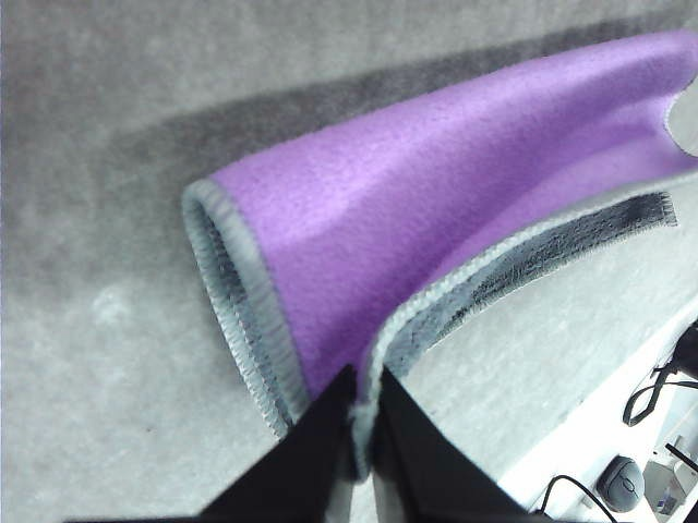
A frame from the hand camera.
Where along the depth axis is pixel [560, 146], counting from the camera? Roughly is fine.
about 18 centimeters
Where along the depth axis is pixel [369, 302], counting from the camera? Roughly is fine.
about 13 centimeters
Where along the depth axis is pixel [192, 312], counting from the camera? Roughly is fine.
about 14 centimeters
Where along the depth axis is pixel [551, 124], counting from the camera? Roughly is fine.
about 17 centimeters
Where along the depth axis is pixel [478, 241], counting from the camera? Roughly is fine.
about 15 centimeters
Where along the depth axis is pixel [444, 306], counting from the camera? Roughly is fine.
about 17 centimeters
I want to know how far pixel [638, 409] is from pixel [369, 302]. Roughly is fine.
about 56 centimeters
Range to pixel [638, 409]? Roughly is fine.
about 56 centimeters
